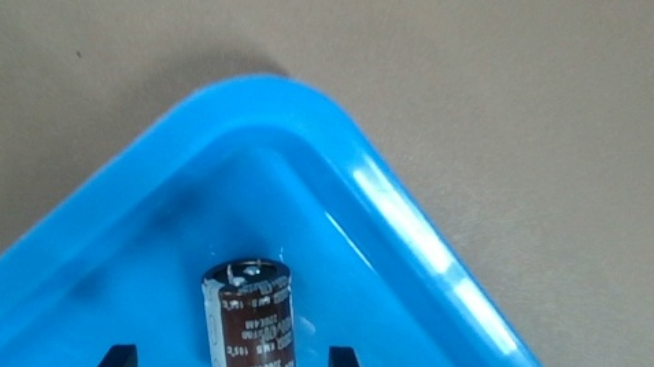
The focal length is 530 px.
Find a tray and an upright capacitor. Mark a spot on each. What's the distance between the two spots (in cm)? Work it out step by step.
Tray: at (412, 225), depth ~ 16.3 cm
Upright capacitor: at (254, 334), depth ~ 16.8 cm
Difference across the image ~ 6.0 cm
Depth difference = 16.8 - 16.3 = 0.5 cm
Distance = sqrt(difference across the image**2 + depth difference**2) = sqrt(6.0**2 + 0.5**2) = 6.0 cm
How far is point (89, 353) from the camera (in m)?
0.199
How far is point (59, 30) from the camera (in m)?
0.177
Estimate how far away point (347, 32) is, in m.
0.182
